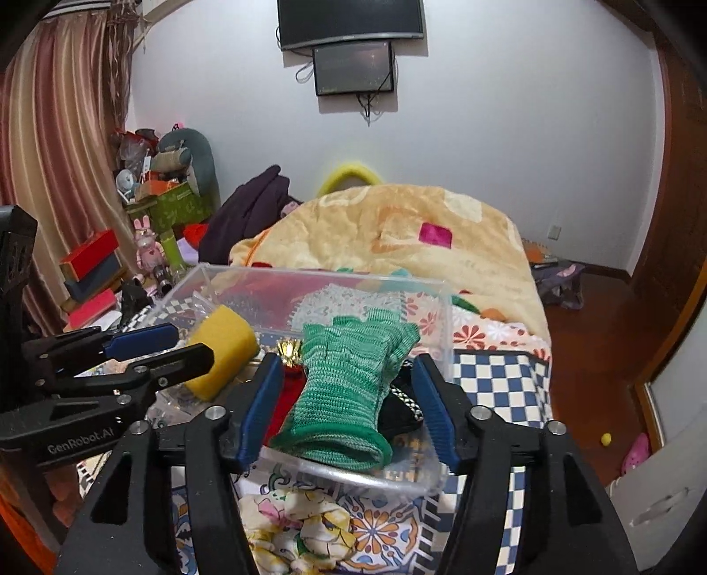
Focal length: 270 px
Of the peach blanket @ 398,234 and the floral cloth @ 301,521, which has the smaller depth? floral cloth
